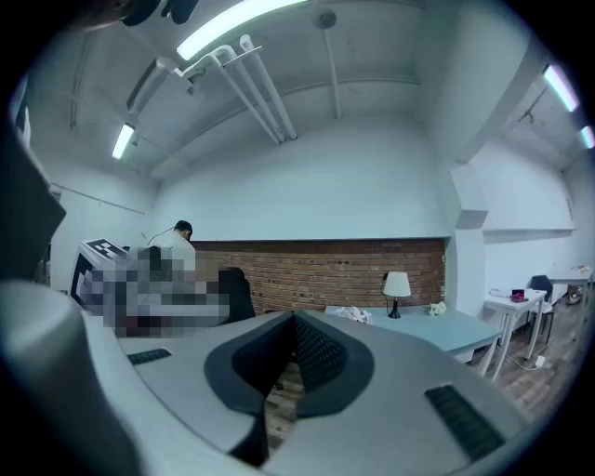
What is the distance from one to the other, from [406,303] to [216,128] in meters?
3.448

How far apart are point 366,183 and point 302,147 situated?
2.900ft

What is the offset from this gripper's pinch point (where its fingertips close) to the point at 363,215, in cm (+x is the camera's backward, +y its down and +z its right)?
(-109.6, -26.0, 62.3)

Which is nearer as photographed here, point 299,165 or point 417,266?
point 417,266

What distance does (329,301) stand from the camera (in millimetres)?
1297

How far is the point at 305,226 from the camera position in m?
1.360

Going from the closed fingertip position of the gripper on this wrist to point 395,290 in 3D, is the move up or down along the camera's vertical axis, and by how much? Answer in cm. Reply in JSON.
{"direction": "down", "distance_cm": 33.4}

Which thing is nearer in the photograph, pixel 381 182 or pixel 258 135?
pixel 381 182

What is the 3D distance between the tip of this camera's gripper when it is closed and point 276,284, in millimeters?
1473

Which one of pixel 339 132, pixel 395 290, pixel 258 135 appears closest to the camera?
pixel 395 290

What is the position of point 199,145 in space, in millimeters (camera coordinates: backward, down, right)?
(-2069, -1758, -1832)

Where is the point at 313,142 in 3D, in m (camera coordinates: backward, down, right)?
(-1.488, -1.142, 0.216)

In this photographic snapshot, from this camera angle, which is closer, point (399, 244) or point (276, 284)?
point (399, 244)

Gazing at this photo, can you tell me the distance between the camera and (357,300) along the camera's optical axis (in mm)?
1220

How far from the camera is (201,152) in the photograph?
2.237m

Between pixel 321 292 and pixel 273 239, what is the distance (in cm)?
72.6

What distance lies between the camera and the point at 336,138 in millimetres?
1407

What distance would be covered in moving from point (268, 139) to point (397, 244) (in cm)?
207.2

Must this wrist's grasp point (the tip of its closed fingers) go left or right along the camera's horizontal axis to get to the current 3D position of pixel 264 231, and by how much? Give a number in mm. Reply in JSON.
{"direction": "left", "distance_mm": 333}

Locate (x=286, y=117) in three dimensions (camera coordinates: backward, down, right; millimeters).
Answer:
(-1220, -1278, -95)

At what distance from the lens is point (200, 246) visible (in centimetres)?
198.4

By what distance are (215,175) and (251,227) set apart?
1.255 metres

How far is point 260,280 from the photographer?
5.116 ft

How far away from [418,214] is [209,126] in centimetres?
295.4

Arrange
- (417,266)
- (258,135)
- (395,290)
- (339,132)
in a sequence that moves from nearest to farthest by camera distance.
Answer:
(395,290) < (417,266) < (339,132) < (258,135)

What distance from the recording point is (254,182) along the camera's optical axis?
1.662m

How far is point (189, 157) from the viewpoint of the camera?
7.660 feet
